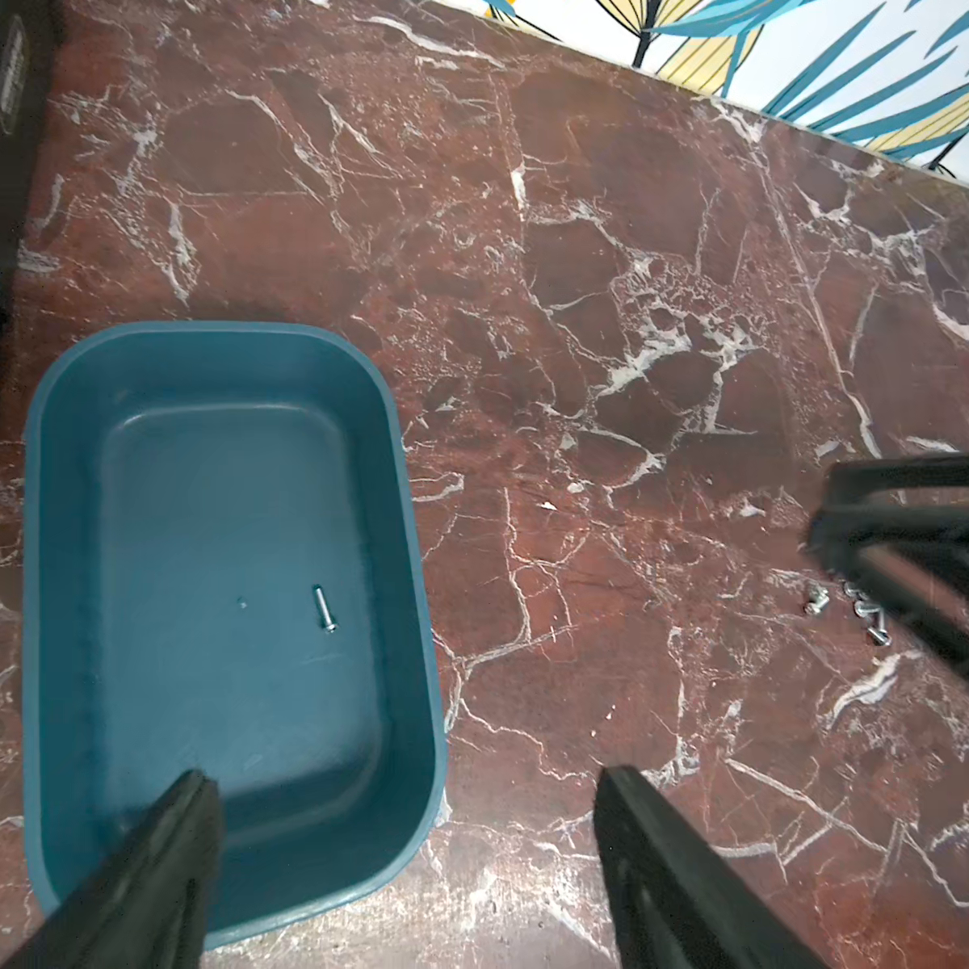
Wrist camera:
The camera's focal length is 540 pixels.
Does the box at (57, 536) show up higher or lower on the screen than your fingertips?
Higher
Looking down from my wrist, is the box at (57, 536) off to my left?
Yes
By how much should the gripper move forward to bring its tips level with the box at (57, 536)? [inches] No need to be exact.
About 6 in
